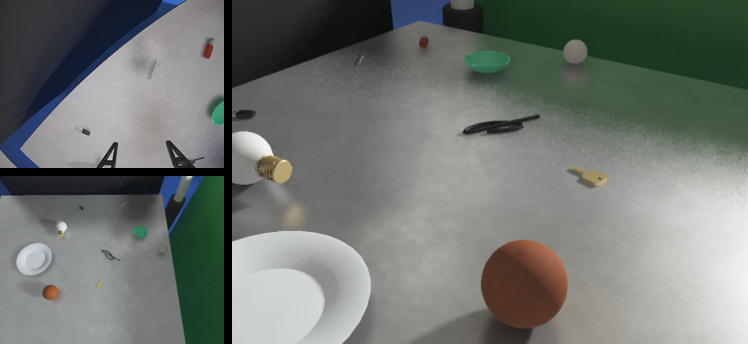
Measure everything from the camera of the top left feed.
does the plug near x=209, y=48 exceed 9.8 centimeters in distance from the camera Yep
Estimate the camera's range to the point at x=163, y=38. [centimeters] 22.2 centimeters
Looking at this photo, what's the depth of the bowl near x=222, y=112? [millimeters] 235 millimeters
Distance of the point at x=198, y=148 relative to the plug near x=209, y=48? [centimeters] 30.3 centimeters
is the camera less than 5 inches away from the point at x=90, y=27 Nope
